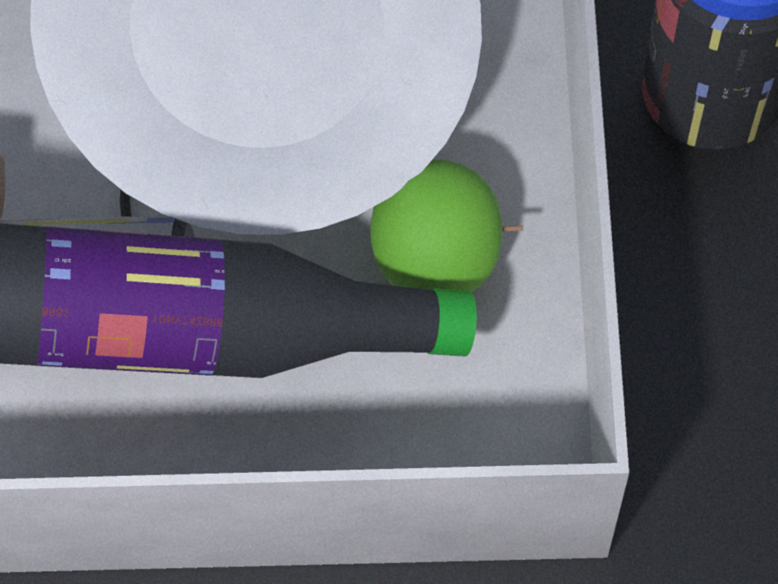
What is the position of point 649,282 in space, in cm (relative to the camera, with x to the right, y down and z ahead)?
(12.8, -0.5, 85.8)

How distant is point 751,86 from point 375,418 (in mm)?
238

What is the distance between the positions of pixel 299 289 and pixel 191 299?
1.89 inches

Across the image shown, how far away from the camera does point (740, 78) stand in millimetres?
820

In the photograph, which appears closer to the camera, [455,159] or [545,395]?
[545,395]

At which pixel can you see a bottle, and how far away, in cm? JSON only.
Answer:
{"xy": [203, 306], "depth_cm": 73.7}

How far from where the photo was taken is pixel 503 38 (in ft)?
3.003

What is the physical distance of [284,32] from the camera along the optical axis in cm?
83.3

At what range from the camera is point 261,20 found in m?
0.833

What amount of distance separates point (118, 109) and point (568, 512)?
278mm

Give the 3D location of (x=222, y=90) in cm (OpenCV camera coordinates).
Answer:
(-7.8, -9.5, 82.3)

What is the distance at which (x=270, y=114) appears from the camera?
82.3cm

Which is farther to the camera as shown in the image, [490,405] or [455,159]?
[455,159]

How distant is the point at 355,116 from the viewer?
0.826 metres

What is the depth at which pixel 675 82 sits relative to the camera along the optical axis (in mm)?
843

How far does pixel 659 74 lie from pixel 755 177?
0.076 meters

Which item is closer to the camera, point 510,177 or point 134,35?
point 134,35

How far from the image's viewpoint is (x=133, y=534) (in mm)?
759
